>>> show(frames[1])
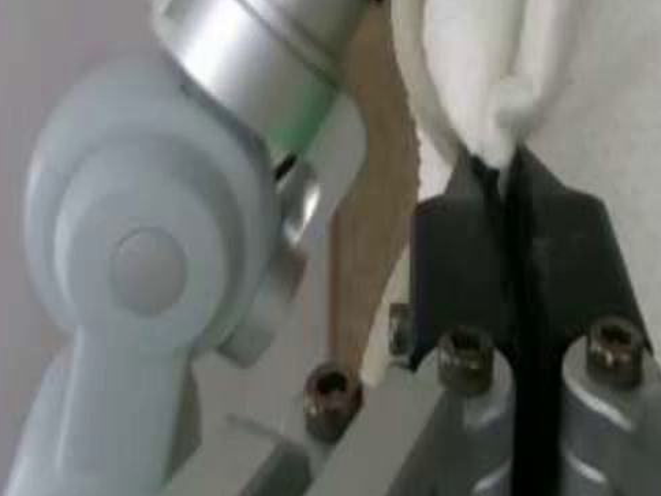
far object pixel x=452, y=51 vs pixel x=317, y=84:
pixel x=317, y=84
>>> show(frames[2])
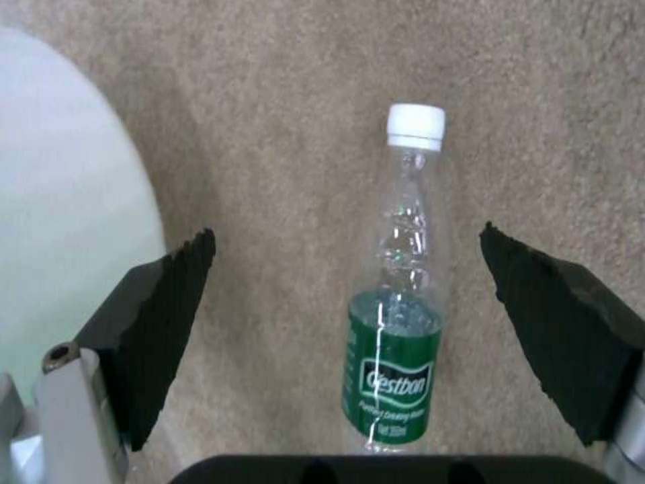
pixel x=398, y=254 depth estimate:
0.194 m
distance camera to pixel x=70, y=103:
0.190 m
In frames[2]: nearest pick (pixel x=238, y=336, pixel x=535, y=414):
pixel x=535, y=414
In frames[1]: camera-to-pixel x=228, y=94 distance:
0.232 m
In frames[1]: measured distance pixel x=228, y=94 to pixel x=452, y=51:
0.117 m
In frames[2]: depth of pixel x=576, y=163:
0.184 m
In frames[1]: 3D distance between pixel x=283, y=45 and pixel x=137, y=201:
0.062 m
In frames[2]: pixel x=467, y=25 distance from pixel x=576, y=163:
0.086 m
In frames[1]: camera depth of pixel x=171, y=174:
0.231 m
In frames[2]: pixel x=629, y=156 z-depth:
0.175 m
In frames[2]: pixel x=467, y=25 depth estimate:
0.193 m
